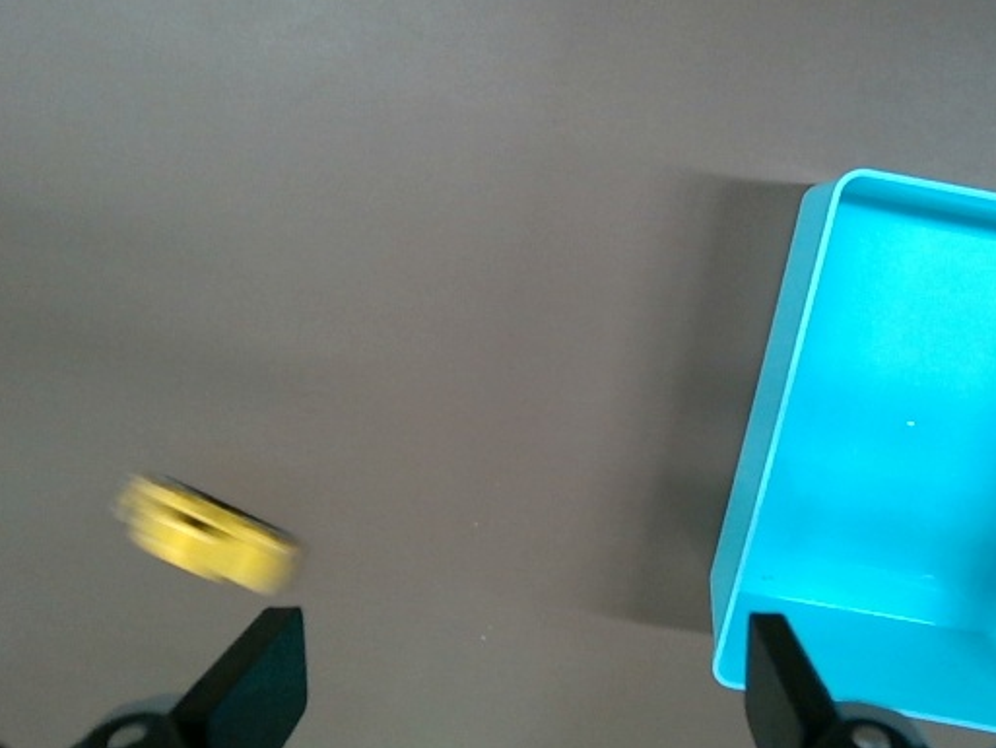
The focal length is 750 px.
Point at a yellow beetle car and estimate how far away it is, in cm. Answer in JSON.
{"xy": [175, 521], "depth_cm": 55.5}
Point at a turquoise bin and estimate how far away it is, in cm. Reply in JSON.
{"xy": [973, 440], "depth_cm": 52.8}
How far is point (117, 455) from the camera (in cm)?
55.7
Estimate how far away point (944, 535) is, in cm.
54.7
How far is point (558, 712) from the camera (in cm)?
59.9
